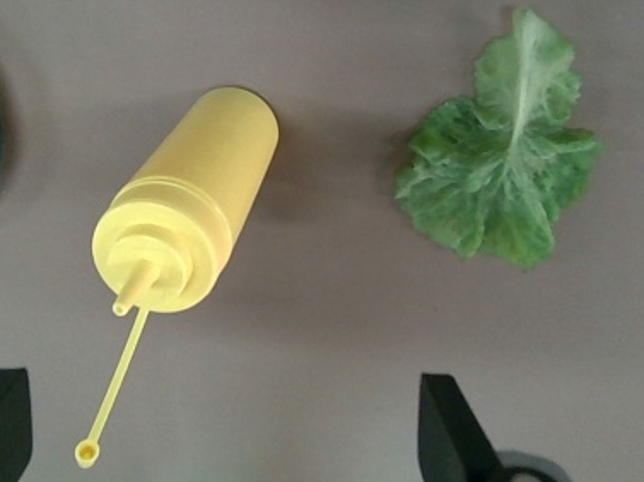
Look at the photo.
[request] In a mirror-image copy of this picture, where would the yellow bottle at x=166, y=231 be relative to the leaf: right or left?
[reply] right
[request] Working leftmost-first in the camera view, which should be grasped before the other, the leaf or the yellow bottle at x=166, y=231?
[reply] the yellow bottle
